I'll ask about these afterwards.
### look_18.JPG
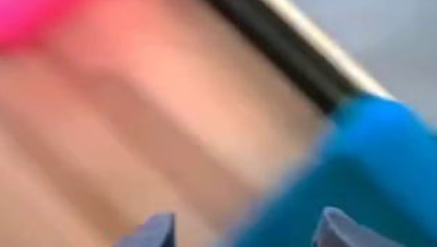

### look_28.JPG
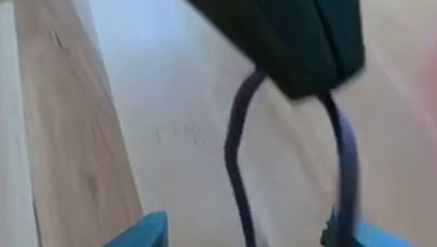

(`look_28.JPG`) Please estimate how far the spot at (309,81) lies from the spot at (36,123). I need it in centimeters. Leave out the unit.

18.1

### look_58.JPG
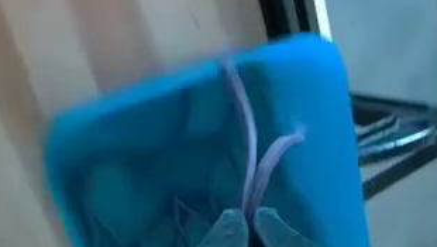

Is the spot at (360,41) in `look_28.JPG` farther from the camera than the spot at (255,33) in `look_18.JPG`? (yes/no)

No

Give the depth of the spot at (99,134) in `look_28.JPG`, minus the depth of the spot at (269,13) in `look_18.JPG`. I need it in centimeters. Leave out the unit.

-5.6

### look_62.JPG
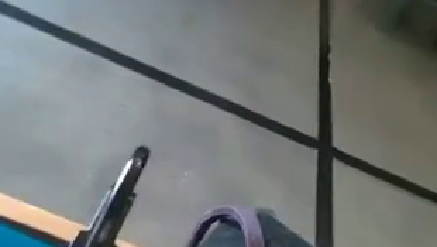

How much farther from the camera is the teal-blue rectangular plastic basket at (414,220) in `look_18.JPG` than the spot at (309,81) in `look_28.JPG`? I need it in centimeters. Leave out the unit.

17.8

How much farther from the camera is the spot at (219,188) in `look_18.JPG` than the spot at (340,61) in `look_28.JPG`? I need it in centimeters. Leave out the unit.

17.4

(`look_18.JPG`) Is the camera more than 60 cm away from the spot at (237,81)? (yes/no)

No

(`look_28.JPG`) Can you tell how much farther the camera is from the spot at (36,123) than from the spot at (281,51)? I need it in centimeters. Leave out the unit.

14.9

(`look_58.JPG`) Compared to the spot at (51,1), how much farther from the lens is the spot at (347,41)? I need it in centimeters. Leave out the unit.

123.6

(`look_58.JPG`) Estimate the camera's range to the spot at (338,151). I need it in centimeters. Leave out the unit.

21.3

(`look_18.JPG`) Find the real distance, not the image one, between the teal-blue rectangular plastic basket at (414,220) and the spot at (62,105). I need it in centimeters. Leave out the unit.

19.8

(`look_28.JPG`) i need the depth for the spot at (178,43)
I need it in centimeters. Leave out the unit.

25.3

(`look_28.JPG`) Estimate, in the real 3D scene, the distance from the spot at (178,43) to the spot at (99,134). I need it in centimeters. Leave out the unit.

7.1

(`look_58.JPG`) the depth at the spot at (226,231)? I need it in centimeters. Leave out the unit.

8.9

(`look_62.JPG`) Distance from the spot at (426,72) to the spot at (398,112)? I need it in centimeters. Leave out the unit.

65.3

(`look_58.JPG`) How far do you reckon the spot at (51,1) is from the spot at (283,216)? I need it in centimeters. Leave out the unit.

16.8

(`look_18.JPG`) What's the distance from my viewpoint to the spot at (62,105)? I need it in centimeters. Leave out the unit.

24.0

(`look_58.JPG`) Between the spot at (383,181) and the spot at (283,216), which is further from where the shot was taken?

spot at (383,181)

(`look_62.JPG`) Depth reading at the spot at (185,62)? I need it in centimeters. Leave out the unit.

193.0

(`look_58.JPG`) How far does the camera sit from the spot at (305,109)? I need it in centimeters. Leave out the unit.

21.6

